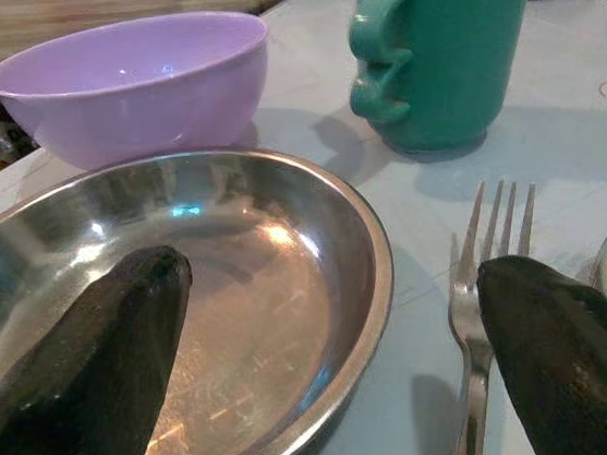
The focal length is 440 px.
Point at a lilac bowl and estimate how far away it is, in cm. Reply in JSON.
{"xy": [108, 95], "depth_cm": 17.2}
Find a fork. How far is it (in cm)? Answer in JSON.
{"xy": [464, 306], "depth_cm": 15.0}
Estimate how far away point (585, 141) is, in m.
0.23
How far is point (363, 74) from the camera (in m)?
0.19
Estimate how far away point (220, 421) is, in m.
0.13
